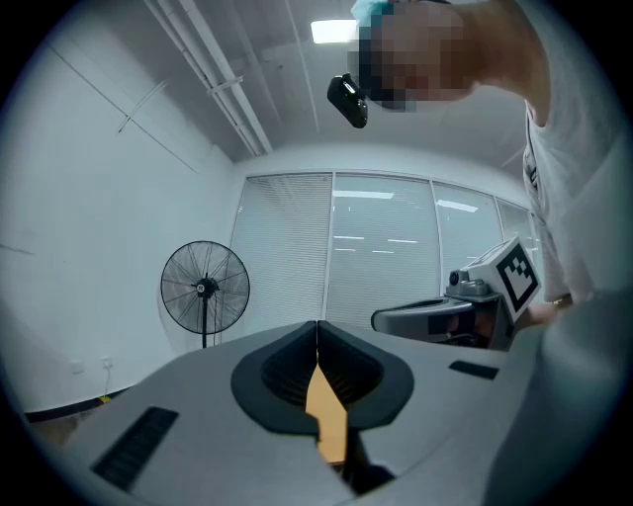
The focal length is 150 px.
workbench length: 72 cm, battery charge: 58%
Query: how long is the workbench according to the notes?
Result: 72 cm
Query: please estimate depth for the standing fan seen at 205,289
Tell me briefly.
Result: Looks like 1.11 m.
Query: Camera-to-point 391,277 range? Answer in a sentence.
Result: It's roughly 1.34 m from the lens.
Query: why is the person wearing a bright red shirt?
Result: the shirt isn't red, it's white.
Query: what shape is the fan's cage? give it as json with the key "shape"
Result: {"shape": "round"}
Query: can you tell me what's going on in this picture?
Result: it's a fisheye view from a gripper with dark jaws, in a white room with a fan, windows with blinds, and a person leaning in on the right holding a device with a black and white square pattern on it.
